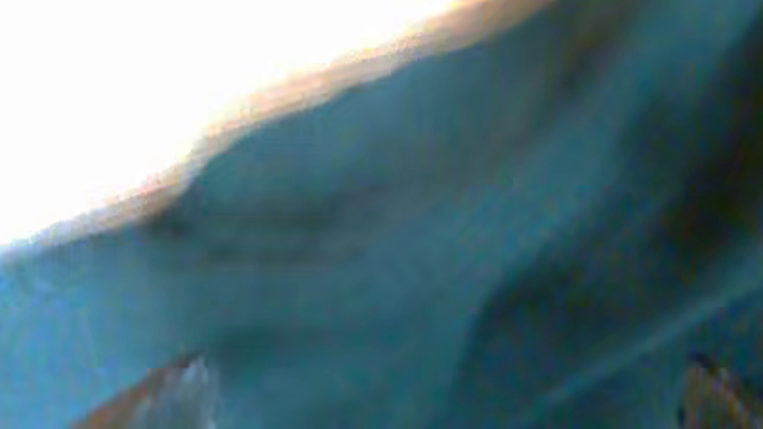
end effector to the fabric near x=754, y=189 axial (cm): 8
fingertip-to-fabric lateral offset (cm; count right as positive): +9
